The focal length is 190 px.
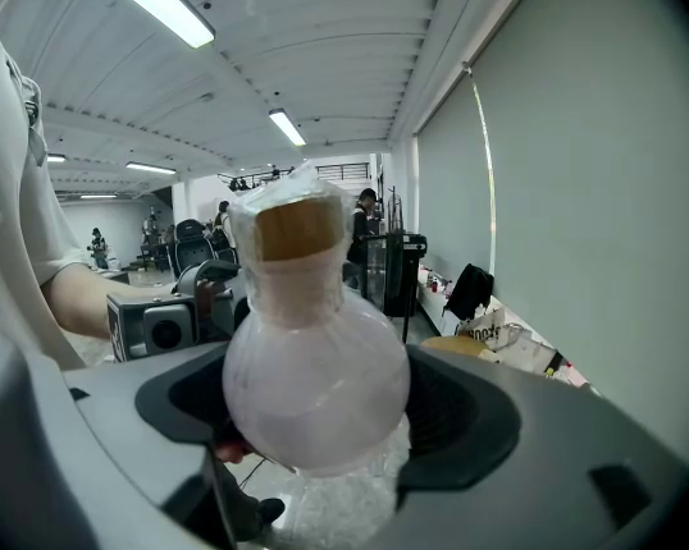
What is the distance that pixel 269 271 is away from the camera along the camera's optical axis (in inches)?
2.61

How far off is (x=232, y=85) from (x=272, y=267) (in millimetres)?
2956

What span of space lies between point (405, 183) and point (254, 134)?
10.179 ft

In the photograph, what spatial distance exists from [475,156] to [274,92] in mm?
2541

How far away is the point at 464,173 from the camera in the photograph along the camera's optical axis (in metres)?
1.708

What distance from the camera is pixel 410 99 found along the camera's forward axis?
1992mm

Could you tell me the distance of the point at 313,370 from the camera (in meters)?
0.071

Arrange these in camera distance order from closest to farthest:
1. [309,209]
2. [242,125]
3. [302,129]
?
[309,209], [242,125], [302,129]

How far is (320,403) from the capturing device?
6.8 centimetres

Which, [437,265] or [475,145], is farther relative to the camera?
[437,265]

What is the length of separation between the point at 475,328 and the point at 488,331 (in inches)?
3.90

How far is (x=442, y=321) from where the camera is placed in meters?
2.020

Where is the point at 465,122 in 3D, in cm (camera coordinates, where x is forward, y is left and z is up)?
(140.8, -121.8, 143.2)

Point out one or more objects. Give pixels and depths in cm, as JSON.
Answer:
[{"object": "container", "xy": [314, 372], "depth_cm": 7.1}]

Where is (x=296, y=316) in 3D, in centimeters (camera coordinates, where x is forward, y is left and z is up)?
(7.2, 1.8, -1.6)

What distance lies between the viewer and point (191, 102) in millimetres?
1528

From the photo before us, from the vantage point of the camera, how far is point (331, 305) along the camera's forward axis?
7.6 cm

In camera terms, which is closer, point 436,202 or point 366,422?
point 366,422
